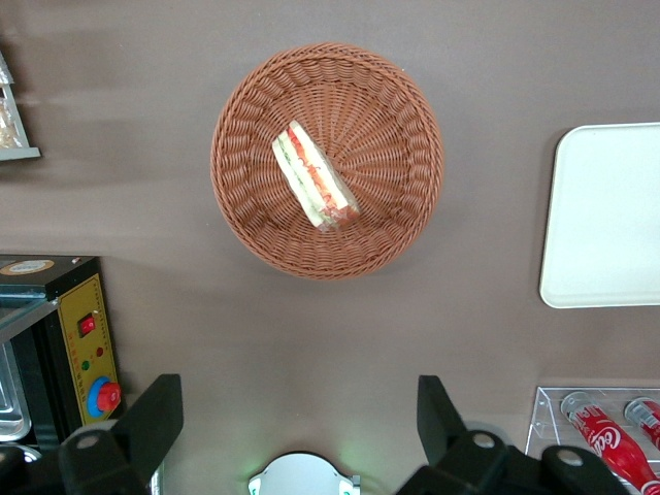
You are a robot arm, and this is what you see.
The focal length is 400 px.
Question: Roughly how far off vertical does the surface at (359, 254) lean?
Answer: 37 degrees.

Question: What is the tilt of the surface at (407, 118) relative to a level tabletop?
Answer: 64 degrees.

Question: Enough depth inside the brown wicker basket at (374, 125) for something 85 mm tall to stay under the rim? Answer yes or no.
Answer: No.

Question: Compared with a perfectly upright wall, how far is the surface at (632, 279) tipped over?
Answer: 90 degrees.

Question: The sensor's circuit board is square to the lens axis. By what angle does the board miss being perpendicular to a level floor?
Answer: 73 degrees.

